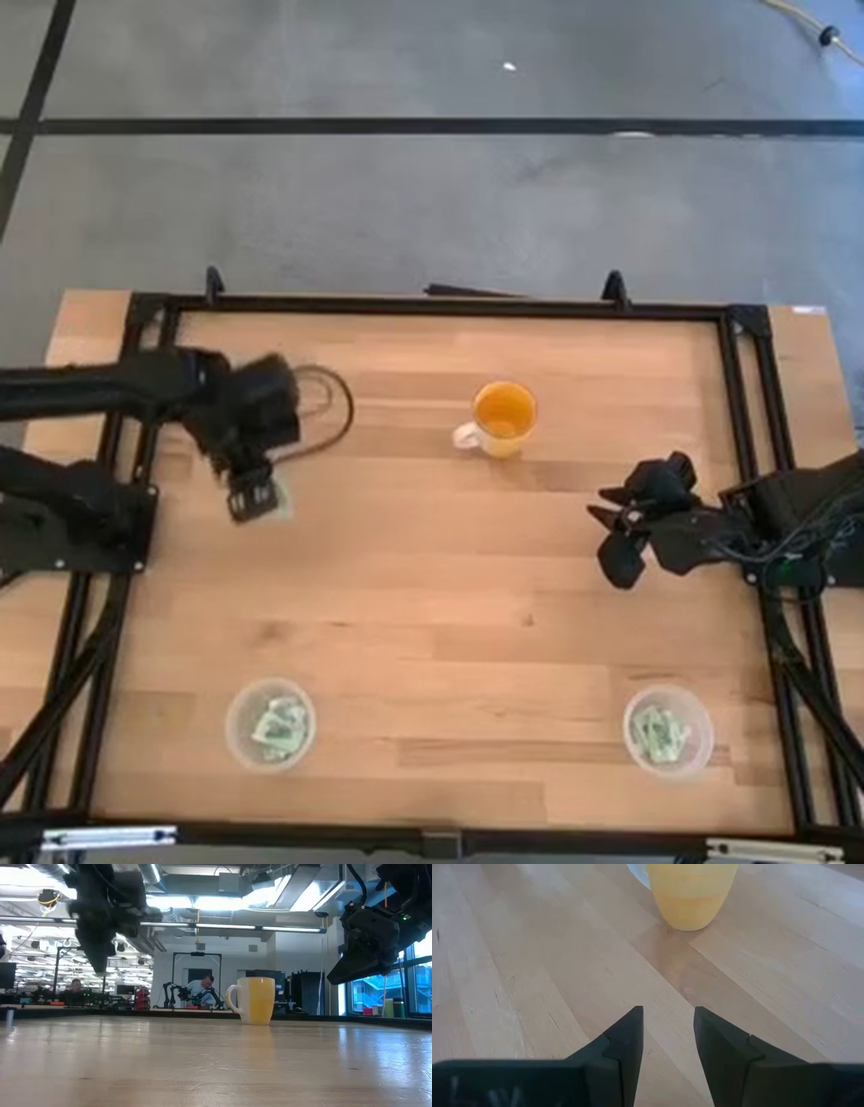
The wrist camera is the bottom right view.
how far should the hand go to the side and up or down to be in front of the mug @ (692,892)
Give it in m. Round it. right: 0.03, up: 0.06
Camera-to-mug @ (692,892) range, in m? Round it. 0.19
